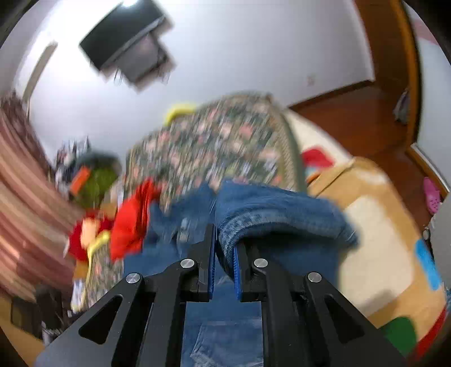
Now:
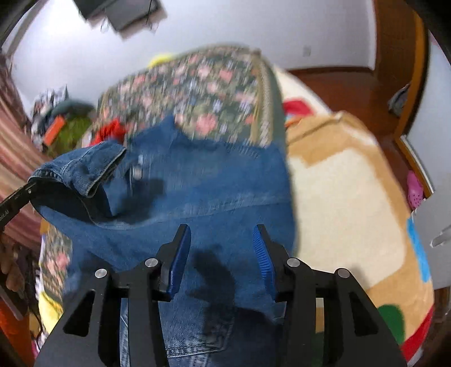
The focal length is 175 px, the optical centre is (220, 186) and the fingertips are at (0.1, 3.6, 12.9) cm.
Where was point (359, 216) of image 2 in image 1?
[373, 253]
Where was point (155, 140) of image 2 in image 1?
[197, 208]
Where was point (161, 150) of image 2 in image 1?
[203, 216]
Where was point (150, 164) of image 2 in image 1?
[195, 228]
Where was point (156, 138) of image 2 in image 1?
[197, 206]
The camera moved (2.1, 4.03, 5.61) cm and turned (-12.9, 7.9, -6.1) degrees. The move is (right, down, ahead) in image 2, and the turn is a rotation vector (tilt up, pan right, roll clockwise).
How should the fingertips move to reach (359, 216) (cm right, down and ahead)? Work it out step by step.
Same point in image 1: (373, 253)
Lens distortion: too large to triangulate
Estimated depth ≈ 15.7 cm
Right of the camera ≈ 16.6 cm
Down from the camera ≈ 3.6 cm
Offset = (right, down, depth) - fingertips = (16.6, 3.6, 15.7) - (0.1, 3.6, 12.9) = (16.5, 0.0, 2.8) cm
Would the fingertips close on that exact spot? no
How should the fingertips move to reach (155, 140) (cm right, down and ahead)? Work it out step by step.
Same point in image 1: (197, 208)
Lens distortion: too large to triangulate
Estimated depth ≈ 31.0 cm
Right of the camera ≈ -12.4 cm
Down from the camera ≈ -8.8 cm
Offset = (right, down, depth) - fingertips = (-12.4, -8.8, 31.0) - (0.1, 3.6, 12.9) = (-12.5, -12.4, 18.1) cm
Would the fingertips close on that exact spot? no
